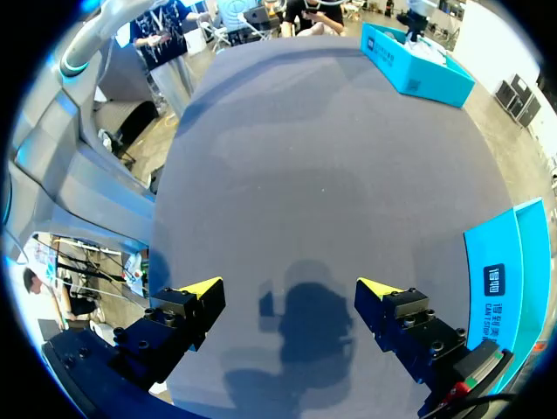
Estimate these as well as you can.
Quick one: depth of the spot at pixel (245, 237)?
A: 11.5 in
B: 1.1 in
C: 5.3 in
D: 2.4 in
A
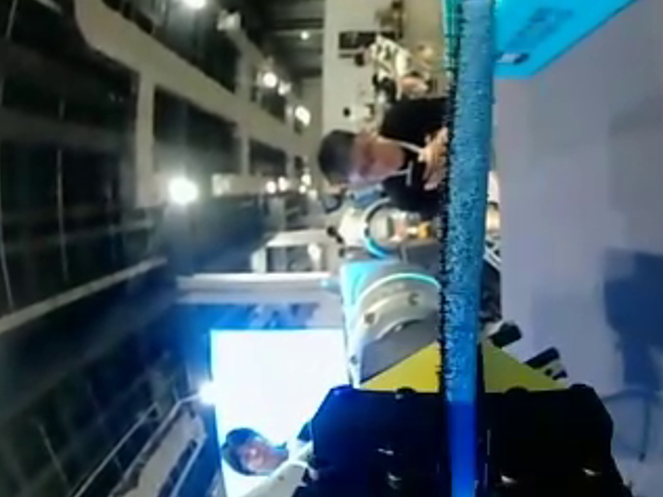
Quick one: depth of the spot at pixel (628, 214)?
A: 10.7 in
B: 15.4 in
B
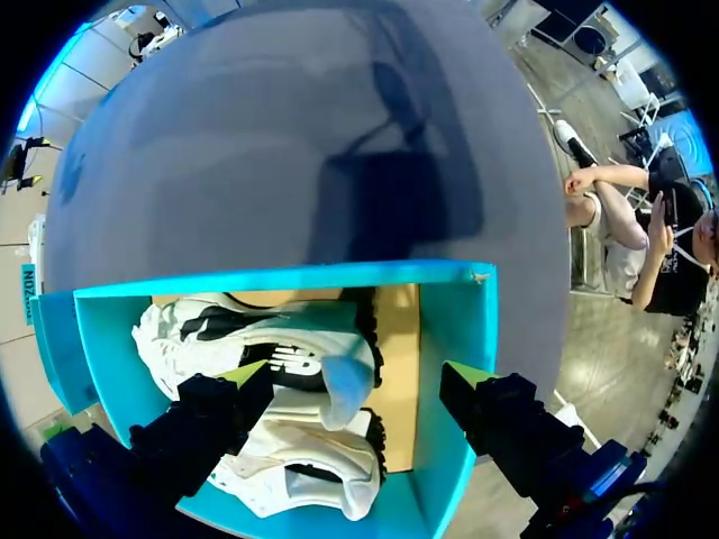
Quick one: depth of the shoebox seen at (455, 320)?
A: 11.6 in
B: 5.5 in
C: 3.8 in
D: 8.0 in
B
